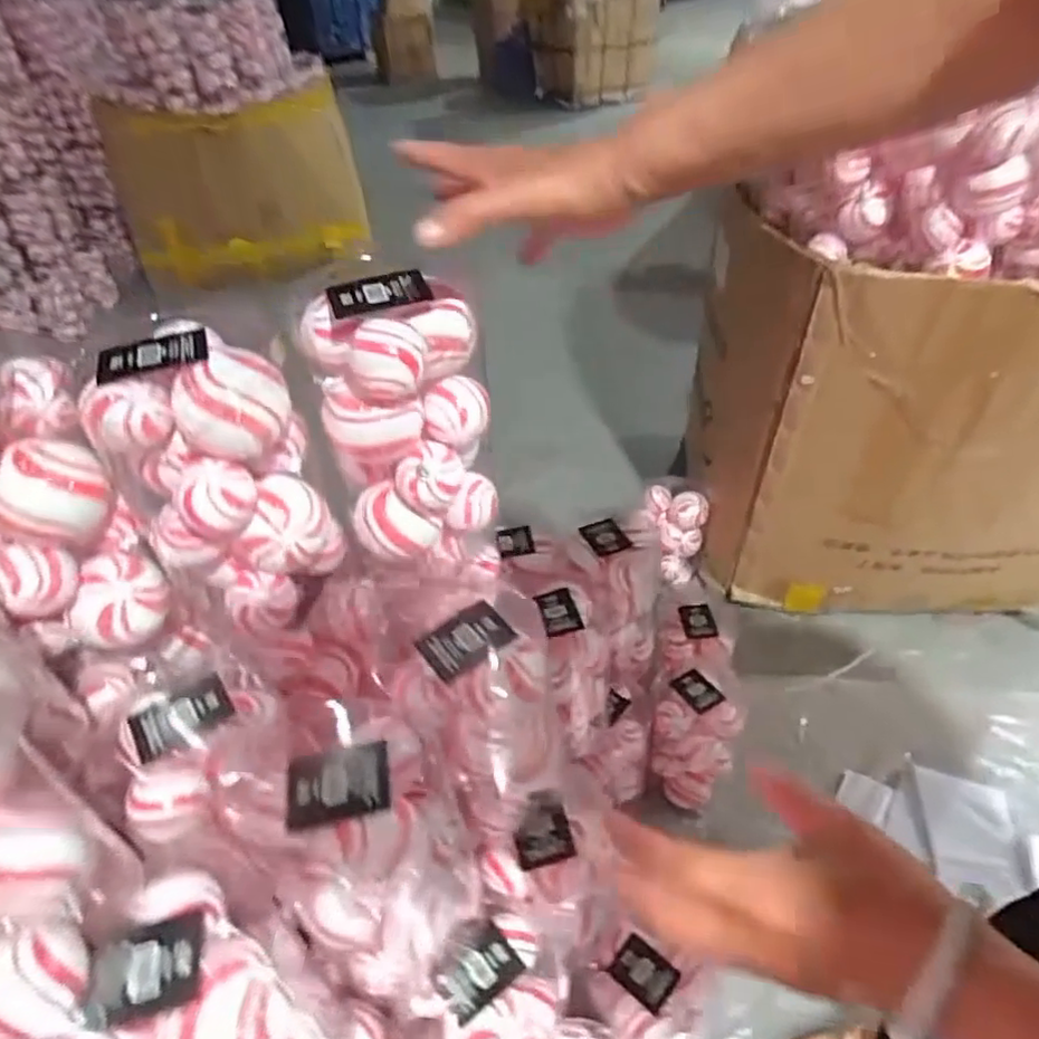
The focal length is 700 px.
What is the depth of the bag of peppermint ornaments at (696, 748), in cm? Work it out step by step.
Edge pixels: (705, 671), (671, 804)
Actual span ≈ 19.7 cm
Span in pixels = √((705 − 671)² + (804 − 671)²) = 137 px
Depth = focal length × actual span / span in pixels = 700 × 19.7 / 137 = 100.7 cm
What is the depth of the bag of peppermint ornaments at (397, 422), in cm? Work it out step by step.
Edge pixels: (371, 276), (456, 571)
Actual span ≈ 21.9 cm
Span in pixels = √((456 − 371)² + (571 − 276)²) = 307 px
Depth = focal length × actual span / span in pixels = 700 × 21.9 / 307 = 49.9 cm
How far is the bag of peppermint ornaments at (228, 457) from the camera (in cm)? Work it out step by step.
Edge pixels: (137, 339), (302, 618)
Actual span ≈ 22.0 cm
Span in pixels = √((302 − 137)² + (618 − 339)²) = 324 px
Depth = focal length × actual span / span in pixels = 700 × 22.0 / 324 = 47.5 cm
